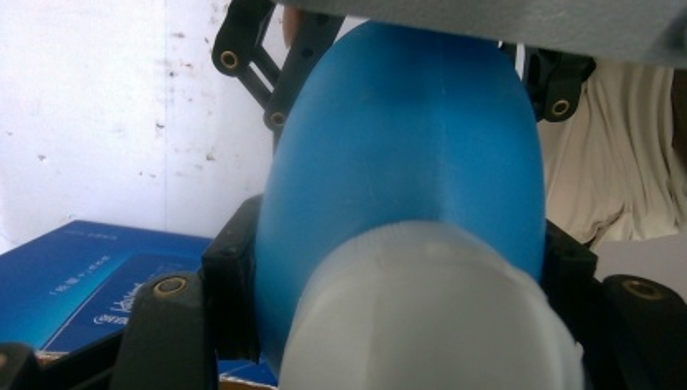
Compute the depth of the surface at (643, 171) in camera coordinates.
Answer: 15.3 inches
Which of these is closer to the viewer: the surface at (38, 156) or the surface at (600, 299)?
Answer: the surface at (600, 299)
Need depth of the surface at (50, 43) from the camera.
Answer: 11.7 inches
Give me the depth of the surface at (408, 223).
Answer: 2.7 inches
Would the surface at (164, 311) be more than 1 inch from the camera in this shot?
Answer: yes
